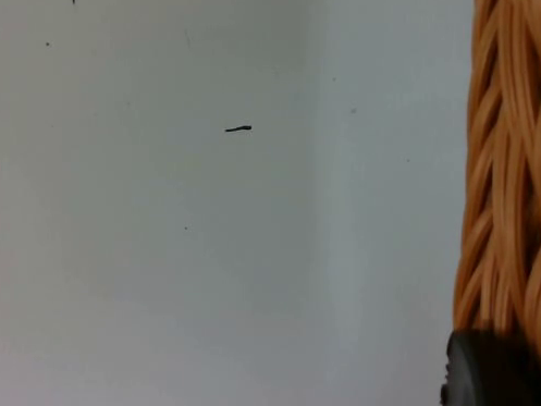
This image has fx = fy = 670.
Relative to the camera, the spot at [99, 37] sits at a depth of 30.7 centimeters.
The segment joining the spot at [74, 15] and the spot at [214, 175] has a length of 10.1 centimeters.
The camera sees the spot at [49, 127] at a depth of 30.6 centimeters.
From the camera's viewpoint, the farther of the spot at [74, 15] and the spot at [299, 187] is the spot at [299, 187].
Measured from the camera, the spot at [69, 374] is 32.9 centimeters away.
